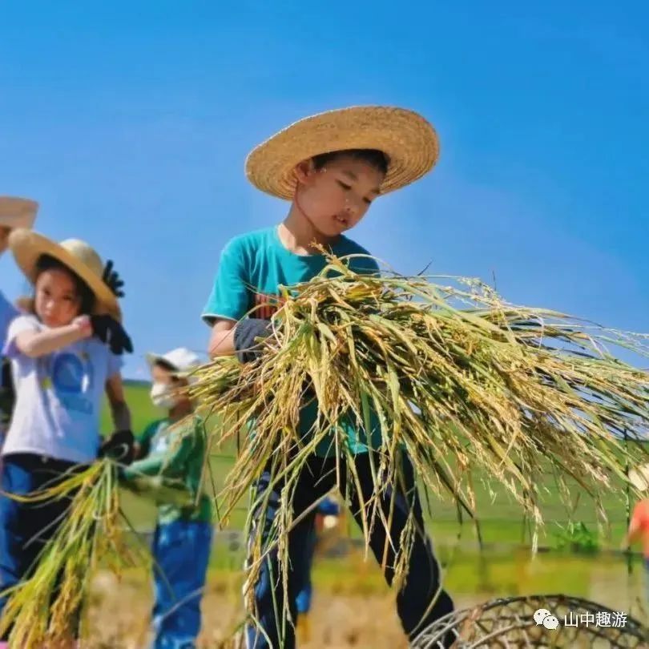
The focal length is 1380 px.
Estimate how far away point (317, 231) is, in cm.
311.2
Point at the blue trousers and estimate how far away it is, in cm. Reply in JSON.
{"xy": [308, 492], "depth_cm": 288.1}
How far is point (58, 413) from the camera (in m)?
4.50
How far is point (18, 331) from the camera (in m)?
4.59
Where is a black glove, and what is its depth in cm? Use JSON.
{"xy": [250, 338], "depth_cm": 271.3}
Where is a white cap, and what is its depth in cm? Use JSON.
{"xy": [175, 359], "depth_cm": 473.8}
